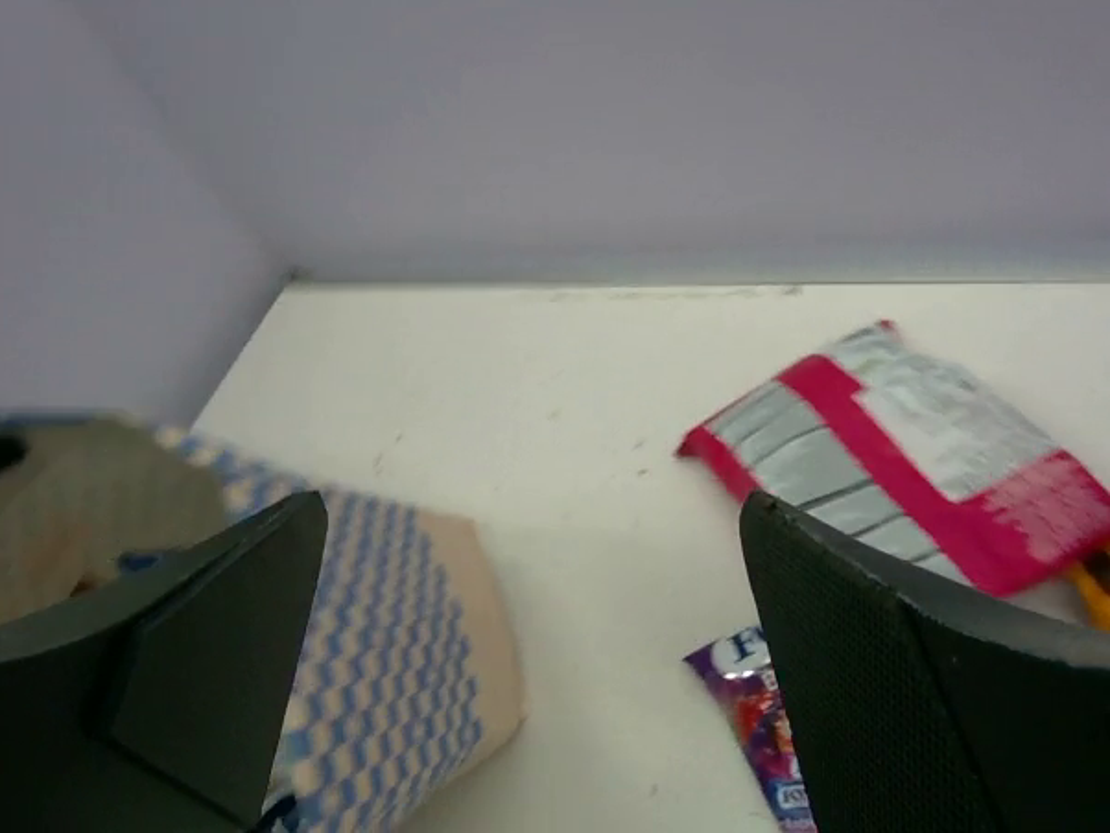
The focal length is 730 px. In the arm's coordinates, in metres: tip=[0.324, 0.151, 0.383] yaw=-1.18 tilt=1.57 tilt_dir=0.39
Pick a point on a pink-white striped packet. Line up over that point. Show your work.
Pink-white striped packet: pixel (874, 435)
Spot straight below the gripper: (765, 810)
Gap right in the image ≈ 0.112 m
Gap up in the image ≈ 0.192 m
Image right, in the arm's axes = (cos(yaw), sin(yaw)) = (cos(-1.18), sin(-1.18)) = (0.381, -0.925)
Image up, in the arm's axes = (-sin(yaw), cos(yaw)) = (0.925, 0.381)
Move = gap right * image right + gap up * image up = 0.112 * (0.381, -0.925) + 0.192 * (0.925, 0.381) = (0.220, -0.030) m
Target = tip + move = (0.324, 0.151) + (0.220, -0.030) = (0.544, 0.121) m
Distance to move = sqrt(0.220^2 + (-0.030)^2) = 0.222 m
Already lined up (within 0.02 m)? 0.222 >= 0.02, so no
